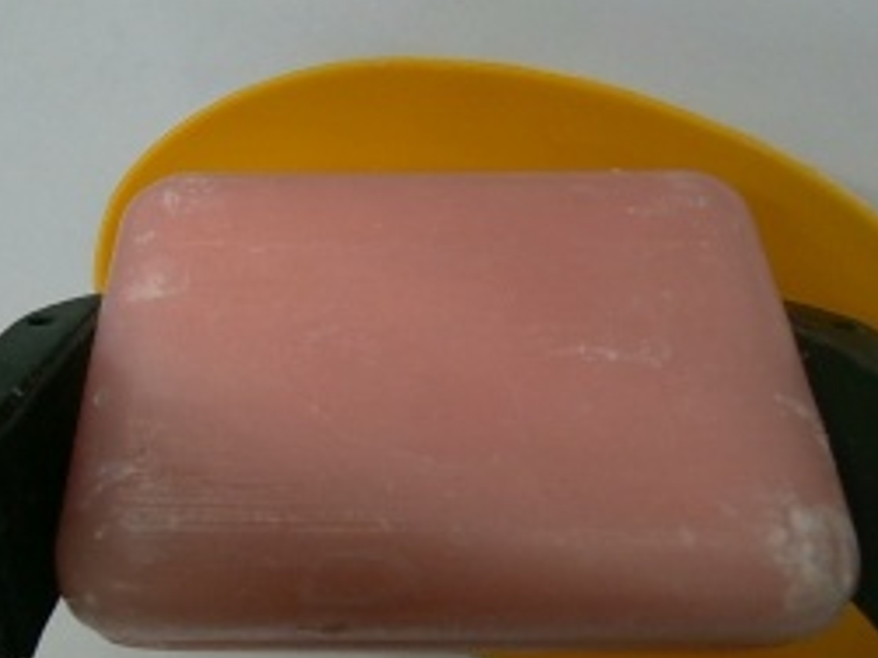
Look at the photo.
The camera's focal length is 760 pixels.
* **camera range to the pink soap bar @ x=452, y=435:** 7 cm
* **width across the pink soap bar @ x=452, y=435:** 5 cm
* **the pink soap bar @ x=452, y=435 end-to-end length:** 7 cm
